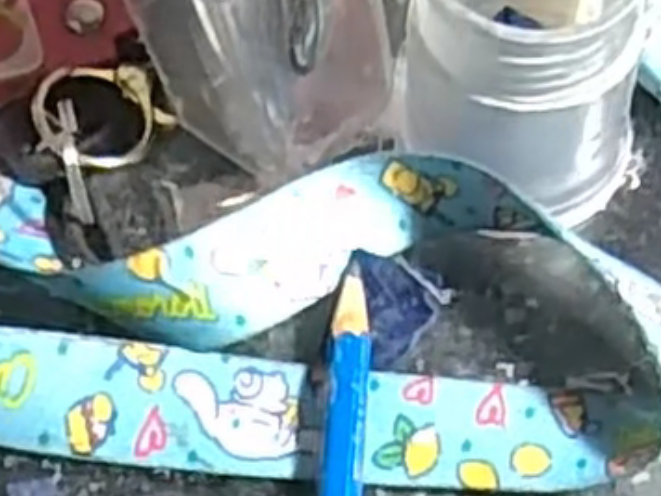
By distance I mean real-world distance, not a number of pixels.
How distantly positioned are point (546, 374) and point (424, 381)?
0.02 metres

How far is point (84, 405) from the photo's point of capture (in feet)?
0.69

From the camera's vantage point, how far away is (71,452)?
0.21m

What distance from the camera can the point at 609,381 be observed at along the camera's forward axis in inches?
8.29

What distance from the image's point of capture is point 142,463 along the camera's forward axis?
20.8 cm

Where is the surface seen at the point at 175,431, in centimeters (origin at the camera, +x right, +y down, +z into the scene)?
(-2.6, 3.1, 20.9)

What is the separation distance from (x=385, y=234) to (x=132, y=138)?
0.174 feet

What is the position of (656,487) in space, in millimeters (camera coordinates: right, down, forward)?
(55, 40, 203)

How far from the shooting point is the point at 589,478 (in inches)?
7.83

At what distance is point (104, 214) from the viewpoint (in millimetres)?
227

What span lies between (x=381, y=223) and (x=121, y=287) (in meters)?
0.05

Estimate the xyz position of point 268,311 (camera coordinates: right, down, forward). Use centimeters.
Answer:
(-1.1, 1.1, 21.1)

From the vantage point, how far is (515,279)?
0.738ft

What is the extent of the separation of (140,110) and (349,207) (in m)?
0.05

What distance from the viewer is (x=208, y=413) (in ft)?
0.69

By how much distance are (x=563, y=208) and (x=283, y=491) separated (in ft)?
0.24

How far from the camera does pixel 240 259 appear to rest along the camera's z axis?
208mm

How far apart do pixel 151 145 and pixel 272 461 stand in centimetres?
6.8
